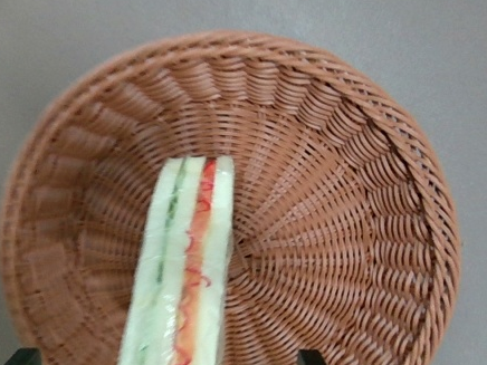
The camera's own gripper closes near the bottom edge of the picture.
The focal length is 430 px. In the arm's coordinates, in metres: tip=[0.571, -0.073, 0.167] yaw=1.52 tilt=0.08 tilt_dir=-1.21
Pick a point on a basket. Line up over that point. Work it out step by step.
Basket: at (344, 263)
Spot straight below the gripper: (192, 285)
Offset right in the image ≈ 0.101 m
Offset up in the image ≈ -0.011 m (measured parallel to the ground, though from here the point appears above the landing spot)
Image right, in the arm's axes = (cos(yaw), sin(yaw)) = (cos(1.52), sin(1.52)) = (0.051, 0.999)
Image up, in the arm's axes = (-sin(yaw), cos(yaw)) = (-0.999, 0.051)
Move = offset right * image right + offset up * image up = 0.101 * (0.051, 0.999) + (-0.011) * (-0.999, 0.051) = (0.016, 0.100) m
Goal = tip + move = (0.571, -0.073) + (0.016, 0.100) = (0.587, 0.027) m
Distance to move = sqrt(0.016^2 + 0.100^2) = 0.101 m
Lined up to begin with (within 0.02 m)? 0.101 >= 0.02, so no
